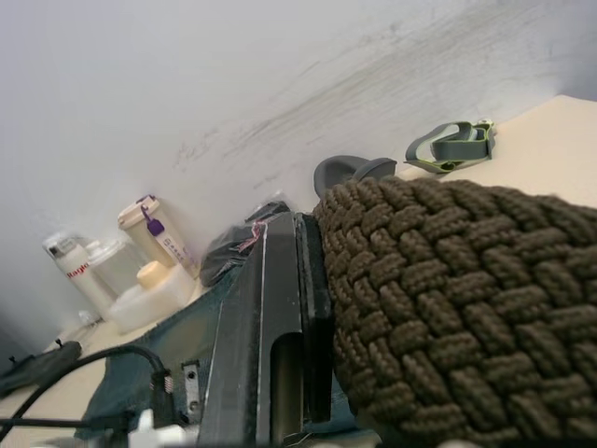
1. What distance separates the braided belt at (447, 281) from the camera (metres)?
0.060
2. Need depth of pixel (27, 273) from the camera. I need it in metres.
0.893
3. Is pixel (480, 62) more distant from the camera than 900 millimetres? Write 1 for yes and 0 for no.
0
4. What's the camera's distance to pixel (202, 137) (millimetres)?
754
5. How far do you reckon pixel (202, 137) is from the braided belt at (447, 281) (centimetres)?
74.9
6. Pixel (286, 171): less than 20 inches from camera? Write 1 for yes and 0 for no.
0
